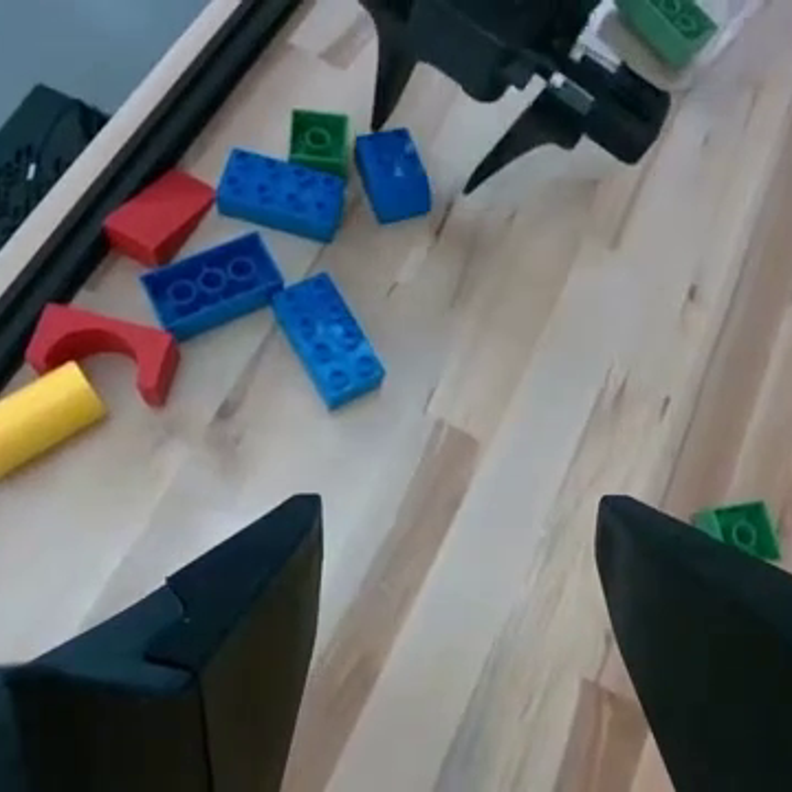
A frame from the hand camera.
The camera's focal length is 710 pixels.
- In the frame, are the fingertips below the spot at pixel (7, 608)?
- no
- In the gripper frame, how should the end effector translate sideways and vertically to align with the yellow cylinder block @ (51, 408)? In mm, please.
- 167 mm to the left, 56 mm down
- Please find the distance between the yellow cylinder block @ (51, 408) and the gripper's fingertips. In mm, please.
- about 268 mm
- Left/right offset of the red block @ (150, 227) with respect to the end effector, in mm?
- 137 mm to the left
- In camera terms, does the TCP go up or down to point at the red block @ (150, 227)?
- up
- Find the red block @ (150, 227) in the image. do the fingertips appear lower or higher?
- lower
